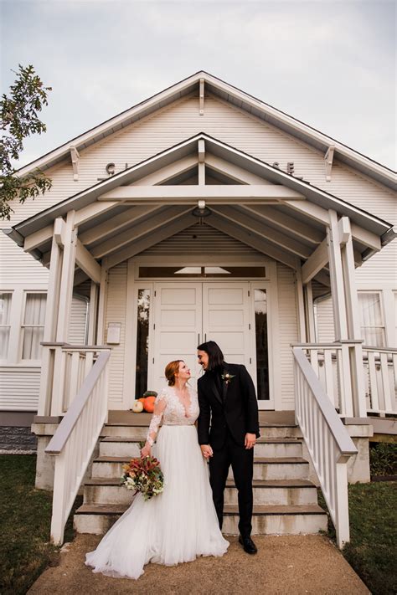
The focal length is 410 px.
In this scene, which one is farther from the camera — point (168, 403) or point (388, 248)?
point (388, 248)

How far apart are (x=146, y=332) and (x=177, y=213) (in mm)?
2348

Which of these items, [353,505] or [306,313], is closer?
[353,505]

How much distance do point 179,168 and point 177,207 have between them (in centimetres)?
159

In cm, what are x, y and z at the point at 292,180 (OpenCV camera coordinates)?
(134, -167, 578)

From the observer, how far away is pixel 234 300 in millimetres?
7895

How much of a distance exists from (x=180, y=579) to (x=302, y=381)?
2.72 m

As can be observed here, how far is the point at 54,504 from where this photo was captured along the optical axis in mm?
3738

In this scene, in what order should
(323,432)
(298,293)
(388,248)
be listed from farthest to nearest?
(388,248)
(298,293)
(323,432)

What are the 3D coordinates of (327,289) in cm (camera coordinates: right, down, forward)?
(265, -17, 833)

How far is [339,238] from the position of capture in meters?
5.85

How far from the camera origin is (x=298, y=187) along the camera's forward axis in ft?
19.3

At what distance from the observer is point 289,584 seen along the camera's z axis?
3035 mm

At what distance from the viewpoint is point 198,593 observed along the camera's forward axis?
2.89 m

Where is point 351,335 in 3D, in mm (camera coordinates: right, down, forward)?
(2121, 523, 5645)

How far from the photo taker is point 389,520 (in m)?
4.13

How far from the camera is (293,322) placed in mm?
7906

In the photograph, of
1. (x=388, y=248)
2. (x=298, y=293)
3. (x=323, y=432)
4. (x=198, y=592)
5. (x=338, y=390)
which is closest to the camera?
(x=198, y=592)

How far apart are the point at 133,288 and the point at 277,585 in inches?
229

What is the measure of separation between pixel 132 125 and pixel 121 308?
207 inches

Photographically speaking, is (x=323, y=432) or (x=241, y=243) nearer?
(x=323, y=432)

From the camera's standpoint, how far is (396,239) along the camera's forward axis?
9570mm

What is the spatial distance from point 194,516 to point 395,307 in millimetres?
7480
